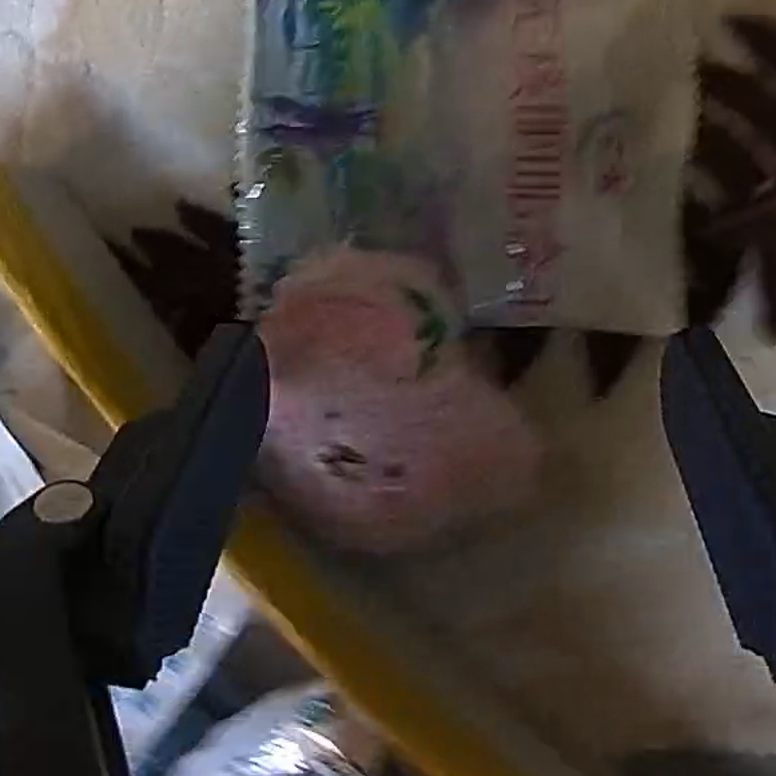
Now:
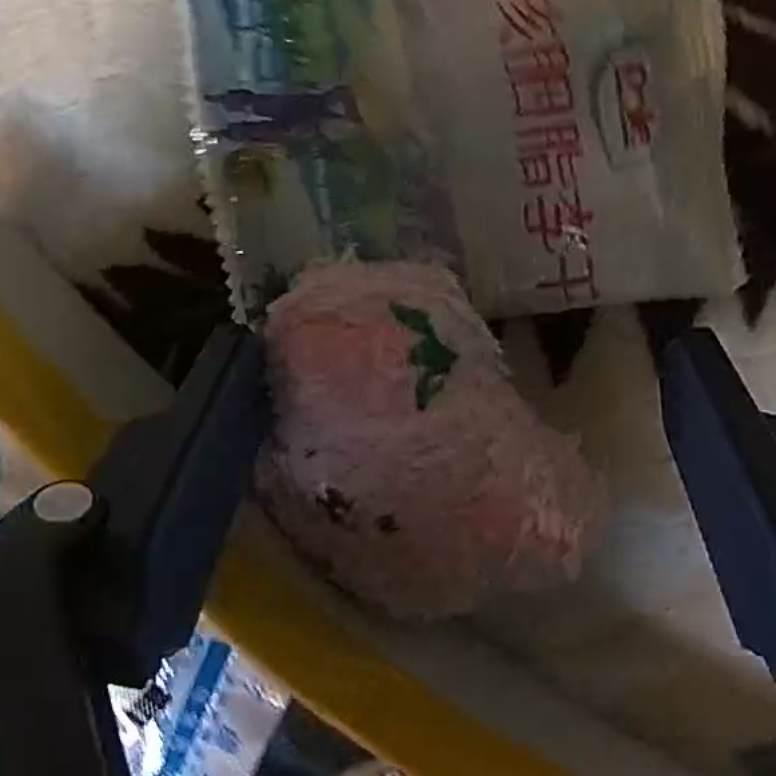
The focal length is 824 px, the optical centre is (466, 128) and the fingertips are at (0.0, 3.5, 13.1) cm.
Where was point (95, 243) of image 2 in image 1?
[130, 205]
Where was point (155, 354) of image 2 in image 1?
[164, 313]
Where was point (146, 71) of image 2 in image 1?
[202, 67]
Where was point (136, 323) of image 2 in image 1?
[153, 281]
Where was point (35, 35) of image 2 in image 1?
[108, 16]
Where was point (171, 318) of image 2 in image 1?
[184, 284]
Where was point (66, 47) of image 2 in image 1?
[134, 32]
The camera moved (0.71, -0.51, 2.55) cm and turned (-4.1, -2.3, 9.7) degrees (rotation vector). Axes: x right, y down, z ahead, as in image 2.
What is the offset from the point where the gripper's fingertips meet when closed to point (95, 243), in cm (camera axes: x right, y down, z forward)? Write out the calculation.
In image 1: (130, 205)
Lens distortion: too large to triangulate
Depth by eye ~ 13.7 cm
Right of the camera ~ -6.7 cm
Down from the camera ~ 2.1 cm
Offset = (right, down, depth) - fingertips = (-6.7, 2.1, 13.7) - (0.0, 3.5, 13.1) = (-6.7, -1.4, 0.6) cm
Between the fingers? no
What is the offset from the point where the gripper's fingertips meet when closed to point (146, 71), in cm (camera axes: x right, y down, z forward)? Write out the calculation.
In image 1: (202, 67)
Lens distortion: too large to triangulate
Depth by eye ~ 13.6 cm
Right of the camera ~ -5.6 cm
Down from the camera ~ -1.0 cm
Offset = (right, down, depth) - fingertips = (-5.6, -1.0, 13.6) - (0.0, 3.5, 13.1) = (-5.6, -4.5, 0.5) cm
Between the fingers? no
